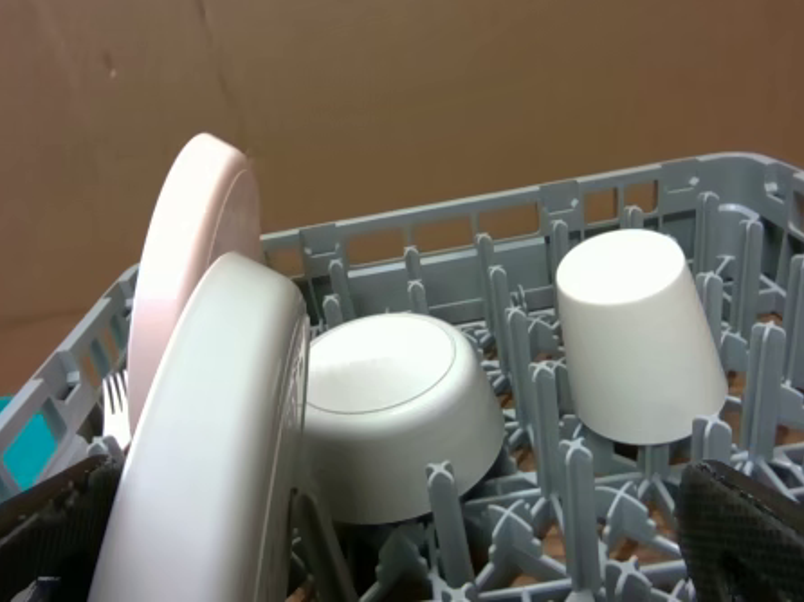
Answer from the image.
the white bowl @ column 404, row 413 distance from viewpoint:
0.252 meters
